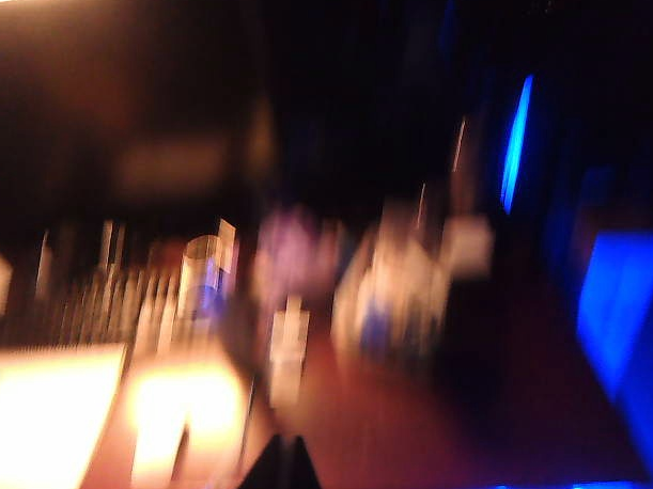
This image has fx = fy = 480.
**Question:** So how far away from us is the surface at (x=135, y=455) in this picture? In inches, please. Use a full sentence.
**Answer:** The depth of the surface at (x=135, y=455) is 26.2 inches.

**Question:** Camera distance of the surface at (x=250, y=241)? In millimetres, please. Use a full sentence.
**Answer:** The surface at (x=250, y=241) lies at roughly 1024 millimetres from the camera.

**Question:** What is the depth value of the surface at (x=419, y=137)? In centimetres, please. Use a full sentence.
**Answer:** The surface at (x=419, y=137) appears at a camera distance of 116.6 centimetres.

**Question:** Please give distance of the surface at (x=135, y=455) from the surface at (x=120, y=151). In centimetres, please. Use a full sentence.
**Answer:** The surface at (x=120, y=151) lies at a distance from the surface at (x=135, y=455) of about 56.7 centimetres.

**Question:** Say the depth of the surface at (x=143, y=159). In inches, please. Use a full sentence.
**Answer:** The surface at (x=143, y=159) appears at a camera distance of 38.3 inches.

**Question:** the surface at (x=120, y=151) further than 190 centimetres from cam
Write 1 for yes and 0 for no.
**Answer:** 0

